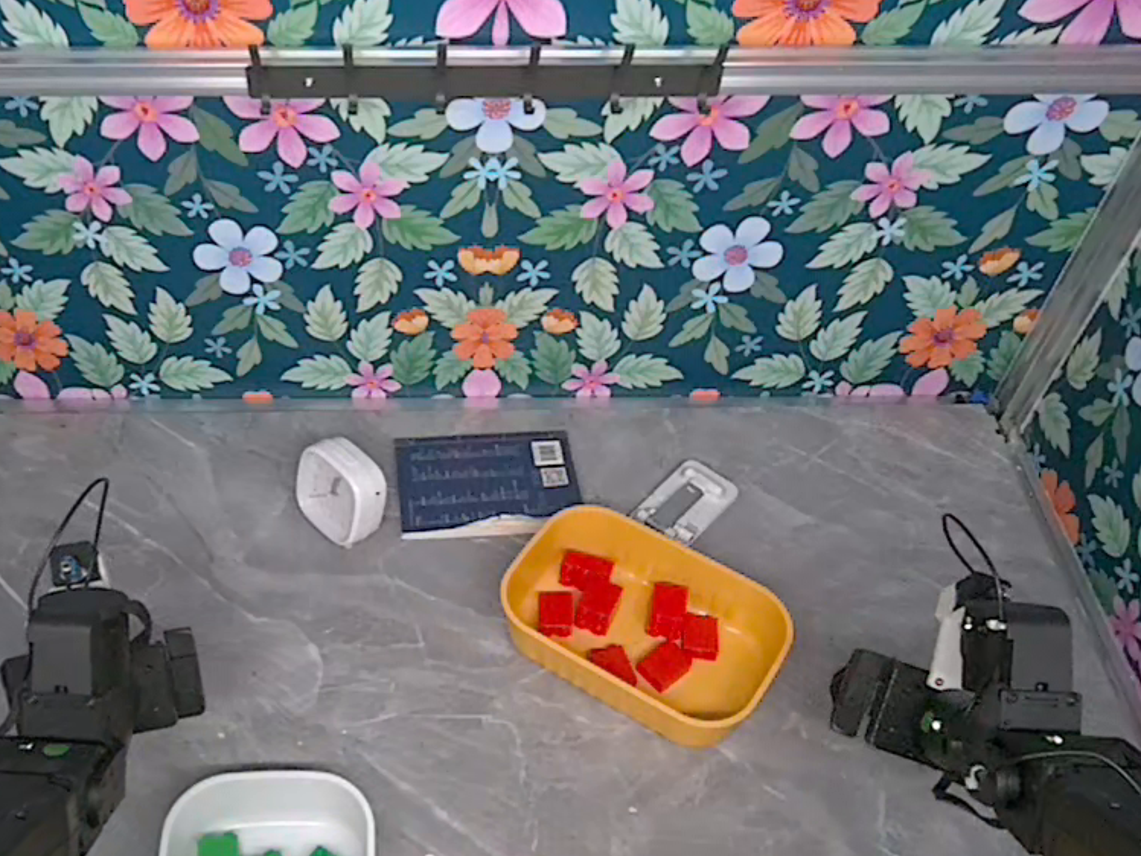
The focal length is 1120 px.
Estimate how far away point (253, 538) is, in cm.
110.6
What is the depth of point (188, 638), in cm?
84.0
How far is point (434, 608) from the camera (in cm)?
105.9
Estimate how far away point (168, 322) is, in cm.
117.4
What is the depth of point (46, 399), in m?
1.256
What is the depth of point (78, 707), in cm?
68.5
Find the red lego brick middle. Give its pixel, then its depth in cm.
(667, 603), 103.5 cm
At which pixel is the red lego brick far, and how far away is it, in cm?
(590, 578), 105.2 cm
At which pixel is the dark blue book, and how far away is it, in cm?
(447, 486), 113.9 cm
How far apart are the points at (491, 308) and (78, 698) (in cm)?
64.4
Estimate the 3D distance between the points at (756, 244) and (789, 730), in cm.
47.3
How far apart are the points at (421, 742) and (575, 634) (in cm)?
17.7
